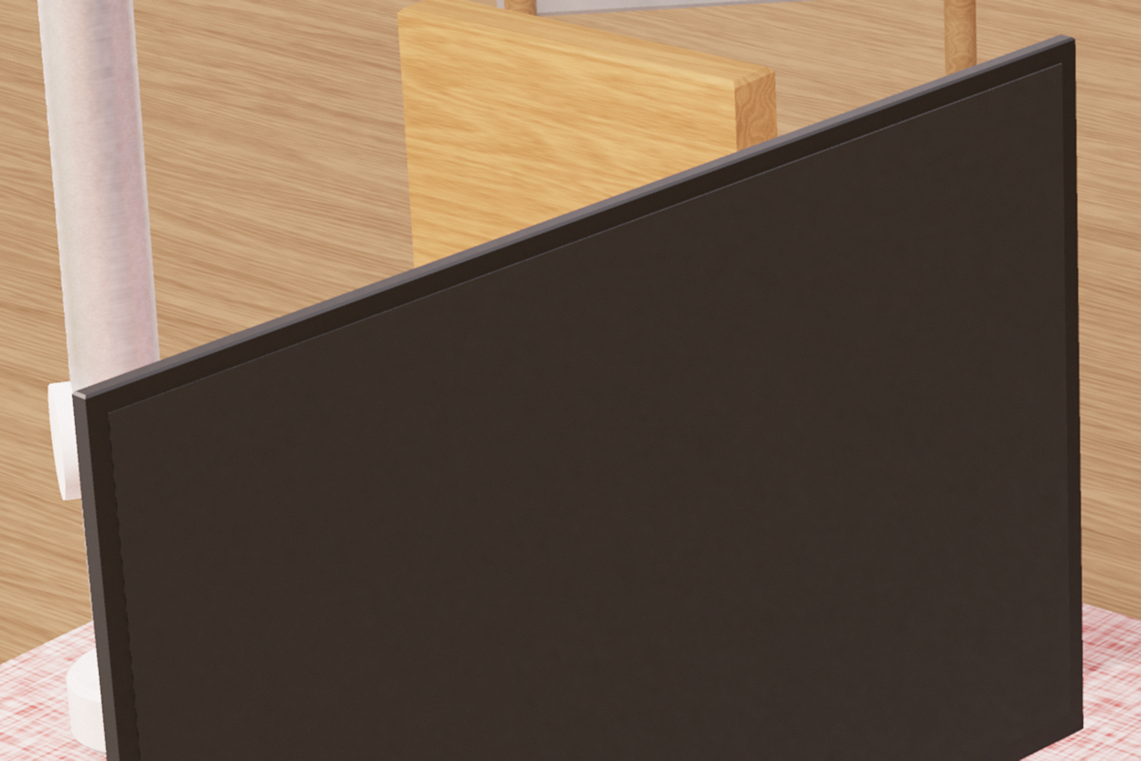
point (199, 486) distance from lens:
1.71 metres
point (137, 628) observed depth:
1.71 metres
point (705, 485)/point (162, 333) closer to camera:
Point (705, 485)
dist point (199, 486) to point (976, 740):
0.47 metres
